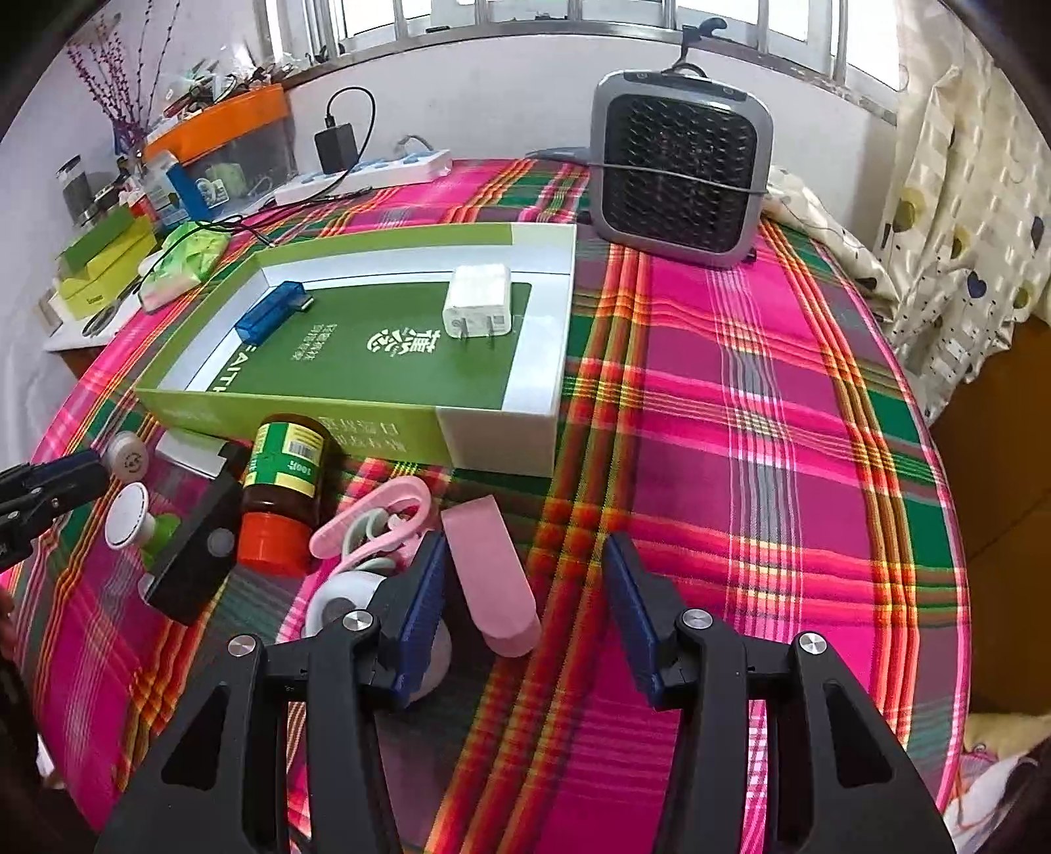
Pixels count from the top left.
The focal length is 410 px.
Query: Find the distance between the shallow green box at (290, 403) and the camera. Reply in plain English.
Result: I'd say 13.2 centimeters.
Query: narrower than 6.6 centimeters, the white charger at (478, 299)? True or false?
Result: True.
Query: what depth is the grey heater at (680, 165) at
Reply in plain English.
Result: Its depth is about 18.9 centimeters.
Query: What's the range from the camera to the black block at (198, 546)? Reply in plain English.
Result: The camera is 11.1 centimeters from the black block at (198, 546).
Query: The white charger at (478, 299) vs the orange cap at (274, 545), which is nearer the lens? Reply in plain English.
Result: It looks like the orange cap is nearer.
